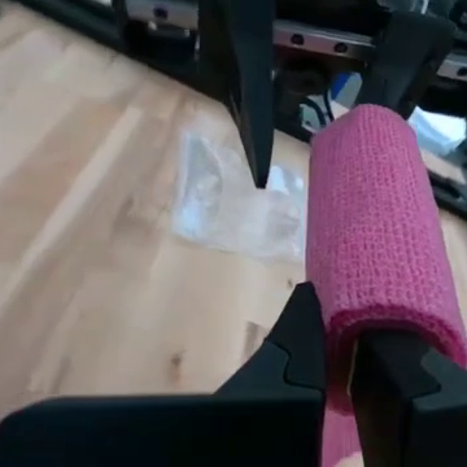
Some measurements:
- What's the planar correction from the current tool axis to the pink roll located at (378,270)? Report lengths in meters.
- Right 0.008 m; up 0.016 m.
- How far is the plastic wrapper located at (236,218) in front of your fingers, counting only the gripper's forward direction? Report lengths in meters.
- Approximately 0.315 m.
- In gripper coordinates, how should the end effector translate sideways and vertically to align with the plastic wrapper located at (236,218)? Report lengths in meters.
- Left 0.072 m; down 0.081 m.
